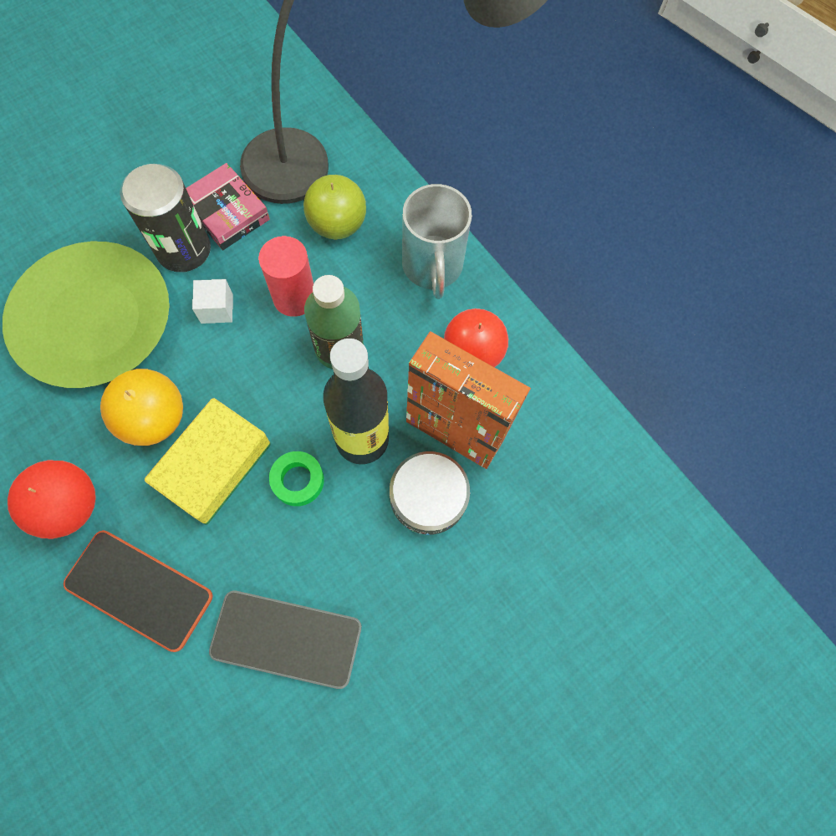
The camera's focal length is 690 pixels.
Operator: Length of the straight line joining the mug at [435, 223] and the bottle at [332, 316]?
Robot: Estimated: 218 mm.
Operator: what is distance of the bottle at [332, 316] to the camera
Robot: 693 mm or so.
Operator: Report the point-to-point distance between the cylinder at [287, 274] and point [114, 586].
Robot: Roughly 369 mm in a straight line.
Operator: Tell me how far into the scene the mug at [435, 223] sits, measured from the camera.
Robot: I'd estimate 830 mm.
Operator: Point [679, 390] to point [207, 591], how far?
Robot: Around 1099 mm, point to point.
